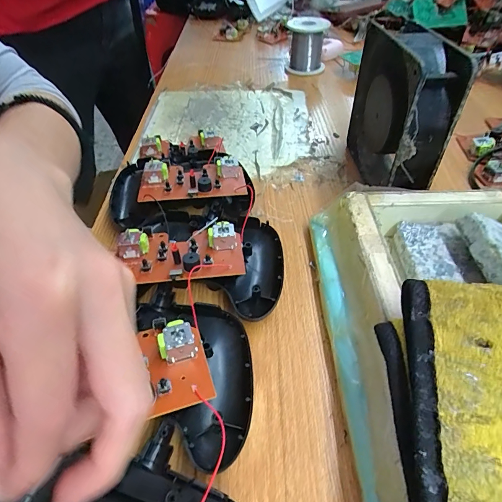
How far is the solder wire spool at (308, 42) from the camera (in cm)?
52.8
